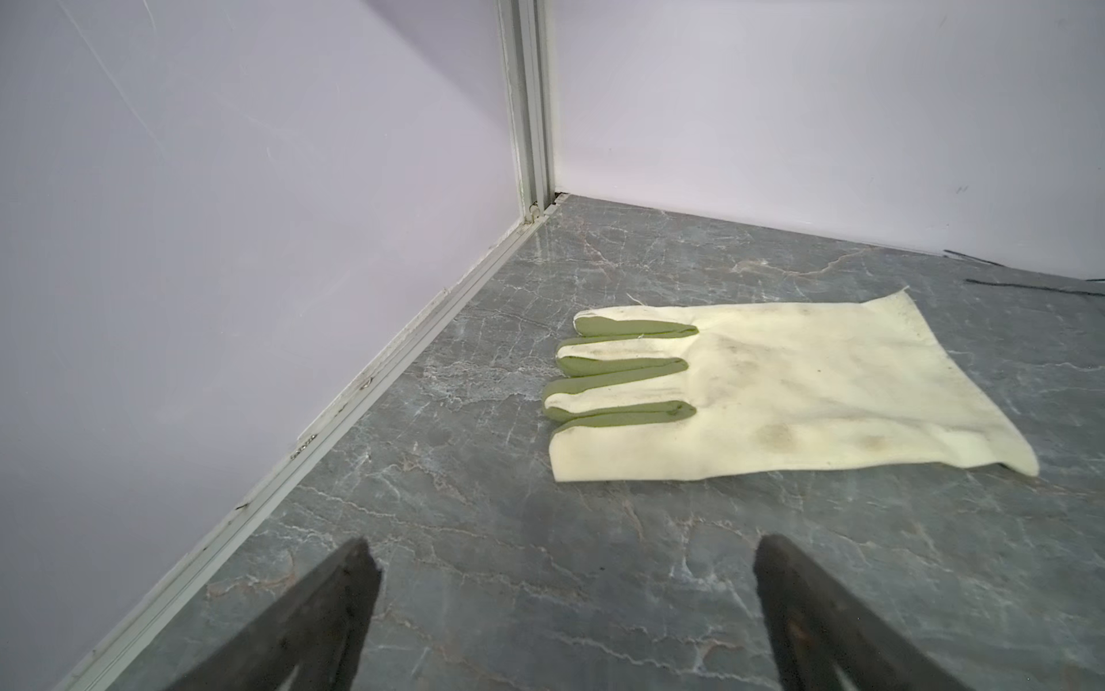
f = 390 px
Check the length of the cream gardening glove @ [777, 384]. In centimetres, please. It's about 26.5 cm long.
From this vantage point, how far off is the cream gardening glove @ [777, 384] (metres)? Somewhere near 0.239 m.
